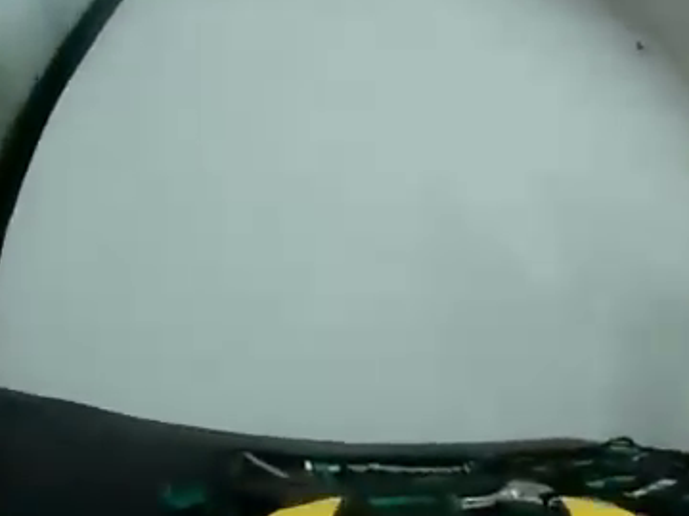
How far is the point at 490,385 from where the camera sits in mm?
733

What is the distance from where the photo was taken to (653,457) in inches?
14.31

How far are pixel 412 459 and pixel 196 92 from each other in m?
0.714

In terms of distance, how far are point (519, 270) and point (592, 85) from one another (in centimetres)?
75.8

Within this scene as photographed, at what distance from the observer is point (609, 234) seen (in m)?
0.920

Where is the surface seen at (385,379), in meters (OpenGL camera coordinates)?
(0.068, -0.210, -0.681)

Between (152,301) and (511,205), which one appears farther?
(511,205)

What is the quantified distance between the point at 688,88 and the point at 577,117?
43.69 inches

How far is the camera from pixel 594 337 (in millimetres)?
835

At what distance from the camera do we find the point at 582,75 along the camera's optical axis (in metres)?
1.040

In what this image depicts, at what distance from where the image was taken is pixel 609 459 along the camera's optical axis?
380 mm

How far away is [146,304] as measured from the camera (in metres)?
0.603

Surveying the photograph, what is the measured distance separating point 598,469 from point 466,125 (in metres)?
0.742

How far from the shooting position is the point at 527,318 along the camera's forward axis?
788 millimetres

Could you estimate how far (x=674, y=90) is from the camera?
1269mm

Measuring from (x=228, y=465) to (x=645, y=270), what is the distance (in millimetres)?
1179

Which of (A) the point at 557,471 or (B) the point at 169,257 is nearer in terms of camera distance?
(A) the point at 557,471

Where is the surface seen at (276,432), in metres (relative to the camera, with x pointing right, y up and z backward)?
(-0.121, -0.275, -0.612)

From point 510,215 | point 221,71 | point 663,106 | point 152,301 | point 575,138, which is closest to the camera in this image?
point 152,301

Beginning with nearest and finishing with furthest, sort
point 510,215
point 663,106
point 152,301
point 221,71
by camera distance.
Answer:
point 152,301 → point 221,71 → point 510,215 → point 663,106

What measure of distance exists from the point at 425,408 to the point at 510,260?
0.358 metres

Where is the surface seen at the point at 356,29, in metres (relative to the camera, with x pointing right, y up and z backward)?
(-0.003, 0.524, -0.828)

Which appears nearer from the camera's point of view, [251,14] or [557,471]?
[557,471]
